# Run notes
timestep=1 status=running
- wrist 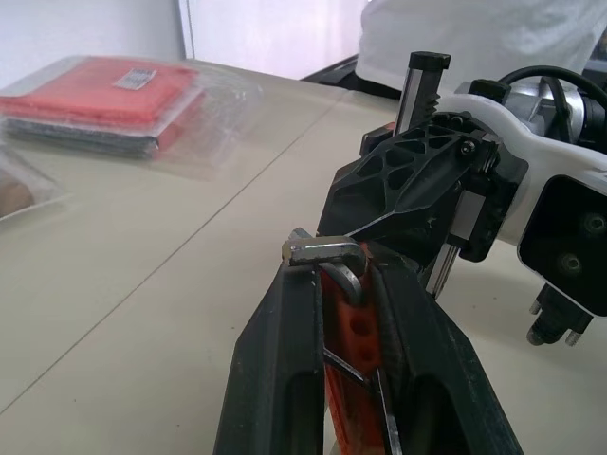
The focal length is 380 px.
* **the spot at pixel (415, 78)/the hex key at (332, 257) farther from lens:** the spot at pixel (415, 78)
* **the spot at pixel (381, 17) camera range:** 676 millimeters
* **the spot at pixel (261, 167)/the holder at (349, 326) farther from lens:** the spot at pixel (261, 167)
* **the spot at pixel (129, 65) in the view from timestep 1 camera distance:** 552 millimeters
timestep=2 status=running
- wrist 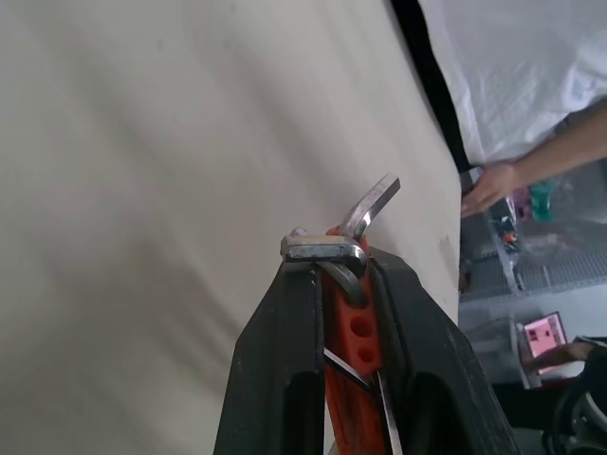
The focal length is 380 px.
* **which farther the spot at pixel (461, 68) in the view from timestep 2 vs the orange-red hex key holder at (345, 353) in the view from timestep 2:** the spot at pixel (461, 68) in the view from timestep 2
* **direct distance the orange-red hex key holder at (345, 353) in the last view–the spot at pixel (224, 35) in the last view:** 139 millimeters
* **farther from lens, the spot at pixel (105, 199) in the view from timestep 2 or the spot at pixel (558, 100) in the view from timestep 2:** the spot at pixel (558, 100) in the view from timestep 2
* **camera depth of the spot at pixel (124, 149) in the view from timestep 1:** 478 millimeters
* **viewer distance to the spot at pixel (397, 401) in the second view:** 65 millimeters
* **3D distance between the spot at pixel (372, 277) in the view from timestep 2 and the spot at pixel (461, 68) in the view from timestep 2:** 577 millimeters
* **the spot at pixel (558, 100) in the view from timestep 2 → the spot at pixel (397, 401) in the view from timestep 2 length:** 670 millimeters
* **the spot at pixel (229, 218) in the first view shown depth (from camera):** 401 millimeters
